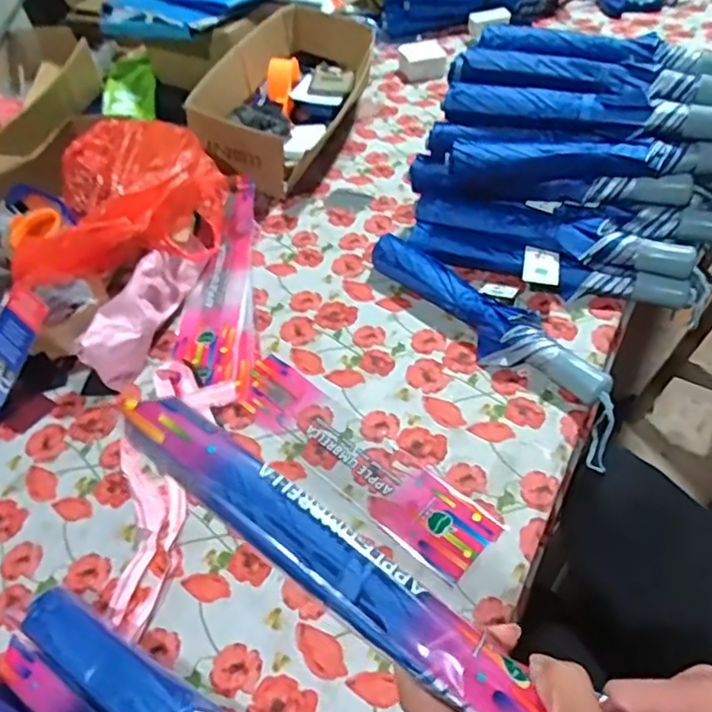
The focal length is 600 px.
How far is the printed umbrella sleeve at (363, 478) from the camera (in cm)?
61.8
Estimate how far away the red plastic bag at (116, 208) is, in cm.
80.6
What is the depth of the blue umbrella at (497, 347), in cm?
70.0
